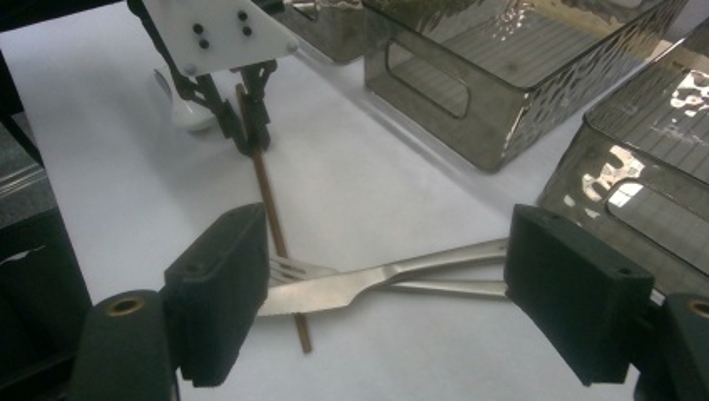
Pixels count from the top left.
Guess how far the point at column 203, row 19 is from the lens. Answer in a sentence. It's about 0.172 m away.
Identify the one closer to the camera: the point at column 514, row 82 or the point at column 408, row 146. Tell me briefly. Should be the point at column 408, row 146.
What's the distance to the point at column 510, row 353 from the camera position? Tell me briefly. About 0.196 m from the camera.
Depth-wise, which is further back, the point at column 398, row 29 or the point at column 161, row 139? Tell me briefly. The point at column 161, row 139.
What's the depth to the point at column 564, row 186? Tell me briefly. 0.225 m or so.
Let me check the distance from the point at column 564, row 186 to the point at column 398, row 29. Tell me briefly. approx 0.155 m
